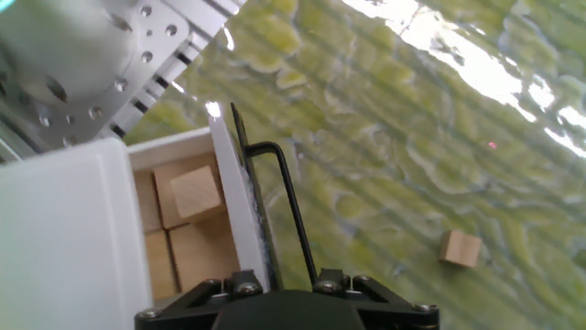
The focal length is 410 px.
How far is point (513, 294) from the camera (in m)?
0.425
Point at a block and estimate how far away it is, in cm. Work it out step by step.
Location: (461, 244)
Opposite edges: (456, 263), (464, 234)
Size in the image = √((464 - 456)² + (263 - 234)²) = 30 px
True size ≈ 3.2 cm
Distance from the camera = focal length × true size / size in the image = 410 × 3.2 / 30 = 43.7 cm
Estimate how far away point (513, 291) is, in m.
0.426
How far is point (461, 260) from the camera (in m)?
0.432
